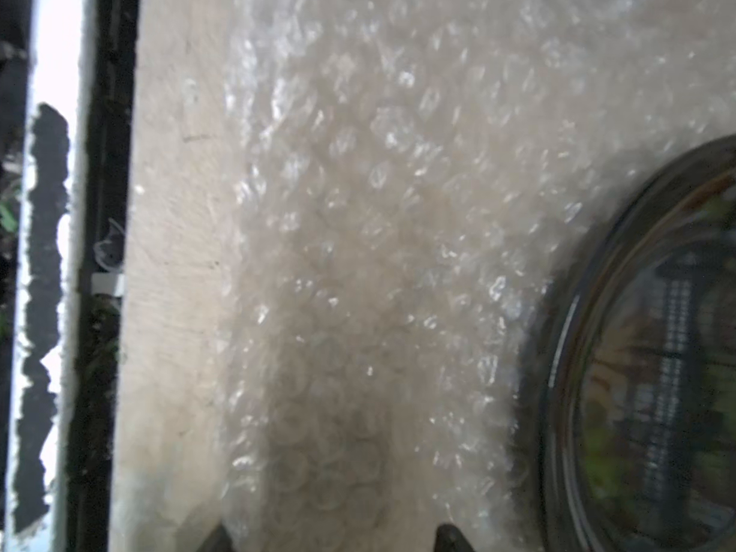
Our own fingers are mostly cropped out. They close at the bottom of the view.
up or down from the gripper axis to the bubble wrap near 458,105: up
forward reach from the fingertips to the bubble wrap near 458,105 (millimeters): 53
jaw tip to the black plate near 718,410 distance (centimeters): 14.0
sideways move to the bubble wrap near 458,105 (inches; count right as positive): +1.2
